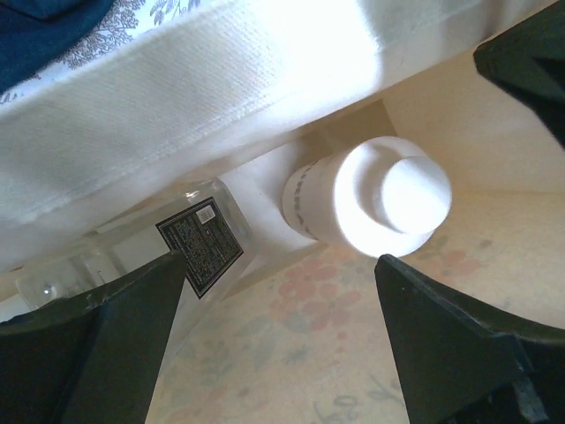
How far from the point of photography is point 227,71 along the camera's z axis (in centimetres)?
8.0

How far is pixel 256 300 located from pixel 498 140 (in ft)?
0.66

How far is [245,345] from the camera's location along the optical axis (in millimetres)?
231

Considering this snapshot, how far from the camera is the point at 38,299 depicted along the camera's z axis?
149 millimetres

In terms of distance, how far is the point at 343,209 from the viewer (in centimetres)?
17.9

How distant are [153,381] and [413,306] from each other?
9.0 centimetres

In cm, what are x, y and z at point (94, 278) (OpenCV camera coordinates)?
(-8.6, 2.8, 15.4)

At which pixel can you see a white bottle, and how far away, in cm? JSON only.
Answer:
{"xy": [353, 199], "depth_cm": 17.9}

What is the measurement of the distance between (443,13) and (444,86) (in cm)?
14.6

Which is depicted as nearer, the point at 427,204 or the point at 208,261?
the point at 427,204

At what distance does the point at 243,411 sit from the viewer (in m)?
0.18

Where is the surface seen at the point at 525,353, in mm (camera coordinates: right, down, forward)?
(40, 23, 57)

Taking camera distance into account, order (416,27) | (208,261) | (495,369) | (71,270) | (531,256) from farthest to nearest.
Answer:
(208,261) → (531,256) → (71,270) → (416,27) → (495,369)

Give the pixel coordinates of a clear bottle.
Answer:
(199, 238)

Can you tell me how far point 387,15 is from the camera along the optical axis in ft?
0.28

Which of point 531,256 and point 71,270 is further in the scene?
point 531,256

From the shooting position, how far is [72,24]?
26.7 centimetres

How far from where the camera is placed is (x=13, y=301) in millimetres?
153

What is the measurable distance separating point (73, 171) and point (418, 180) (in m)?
0.14
